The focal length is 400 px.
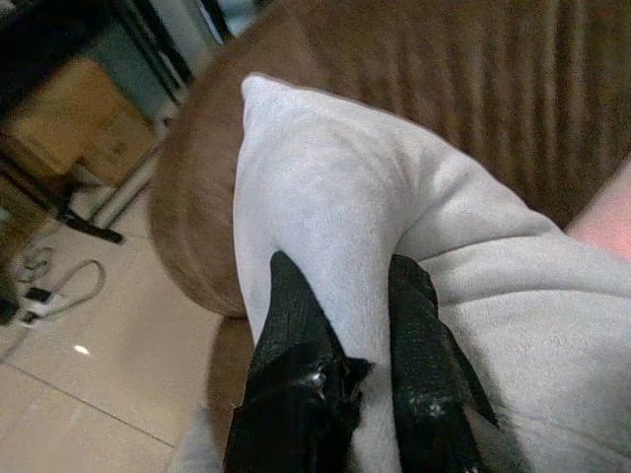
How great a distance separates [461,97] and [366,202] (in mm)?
494

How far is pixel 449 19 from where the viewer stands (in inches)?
18.82

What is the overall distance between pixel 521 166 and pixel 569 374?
496 mm

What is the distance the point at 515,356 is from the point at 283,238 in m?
0.057

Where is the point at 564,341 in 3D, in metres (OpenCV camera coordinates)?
(0.053, 0.023, 0.087)

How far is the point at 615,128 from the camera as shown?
44.4 centimetres

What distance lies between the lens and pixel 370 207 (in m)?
0.071

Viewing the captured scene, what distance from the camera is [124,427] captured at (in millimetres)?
1036

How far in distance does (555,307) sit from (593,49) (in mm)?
458

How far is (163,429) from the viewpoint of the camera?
3.272 feet

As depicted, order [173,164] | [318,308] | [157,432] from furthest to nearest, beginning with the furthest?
1. [157,432]
2. [173,164]
3. [318,308]

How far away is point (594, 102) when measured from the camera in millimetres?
443

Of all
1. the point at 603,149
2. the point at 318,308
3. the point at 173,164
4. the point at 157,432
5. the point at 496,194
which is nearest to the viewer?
the point at 318,308

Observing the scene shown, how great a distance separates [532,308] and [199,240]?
50.7 cm

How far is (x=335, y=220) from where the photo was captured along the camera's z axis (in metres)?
0.067

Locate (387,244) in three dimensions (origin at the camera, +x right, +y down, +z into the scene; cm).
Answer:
(1.2, 0.2, 6.9)

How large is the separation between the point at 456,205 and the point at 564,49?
0.428 metres

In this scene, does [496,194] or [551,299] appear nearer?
[551,299]

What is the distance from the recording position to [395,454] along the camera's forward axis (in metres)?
0.056

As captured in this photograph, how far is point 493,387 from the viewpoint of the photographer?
0.085m

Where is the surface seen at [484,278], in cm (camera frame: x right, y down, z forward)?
(4.6, 1.2, 11.2)

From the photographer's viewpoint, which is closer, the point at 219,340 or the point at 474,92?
the point at 474,92

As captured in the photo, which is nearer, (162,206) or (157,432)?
(162,206)
